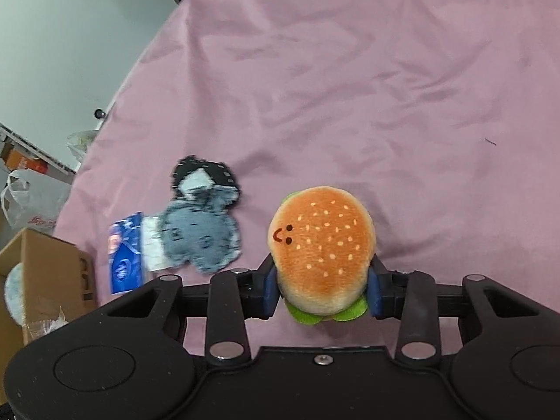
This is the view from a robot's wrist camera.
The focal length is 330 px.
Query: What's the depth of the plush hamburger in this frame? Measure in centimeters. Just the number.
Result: 11.5
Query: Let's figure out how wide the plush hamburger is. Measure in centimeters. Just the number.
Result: 3.9
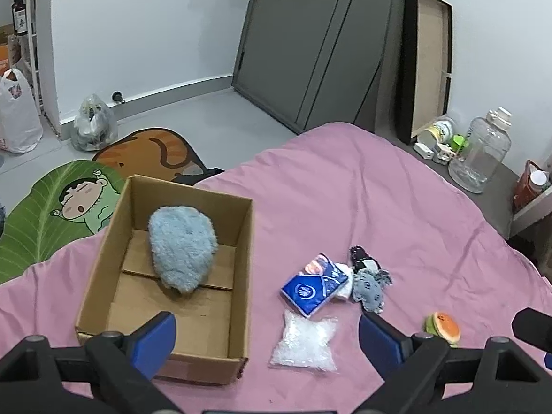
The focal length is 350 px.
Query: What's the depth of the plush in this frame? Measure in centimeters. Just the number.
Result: 37.1
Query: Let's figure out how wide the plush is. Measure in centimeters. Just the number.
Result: 7.5
